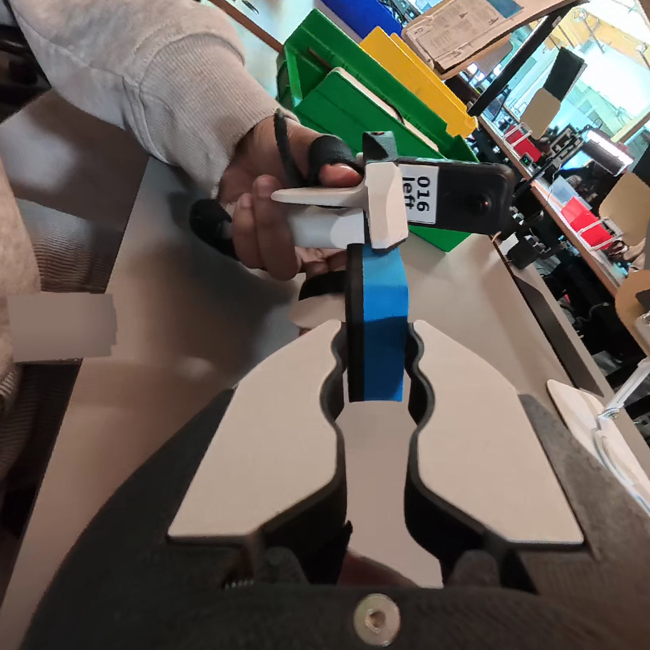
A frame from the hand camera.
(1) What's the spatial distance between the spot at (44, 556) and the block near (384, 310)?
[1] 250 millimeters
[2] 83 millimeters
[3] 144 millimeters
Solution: 3
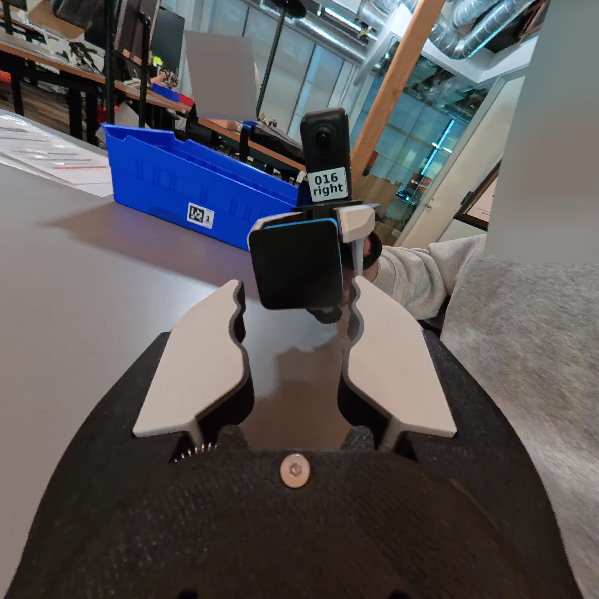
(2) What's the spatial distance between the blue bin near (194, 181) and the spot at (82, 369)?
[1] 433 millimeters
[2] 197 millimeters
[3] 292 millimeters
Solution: 3
